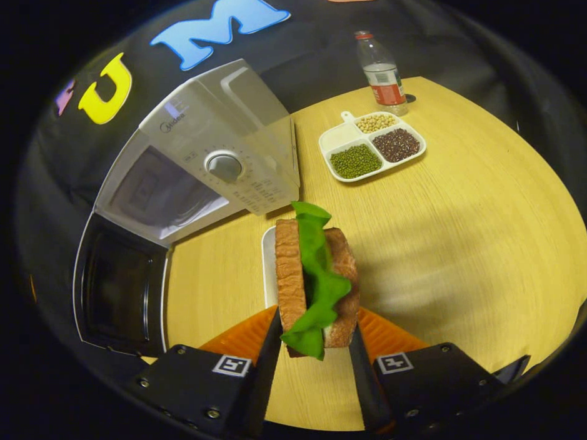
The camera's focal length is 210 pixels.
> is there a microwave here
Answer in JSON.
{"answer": true}
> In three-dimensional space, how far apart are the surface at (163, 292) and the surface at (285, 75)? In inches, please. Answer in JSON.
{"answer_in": 29}
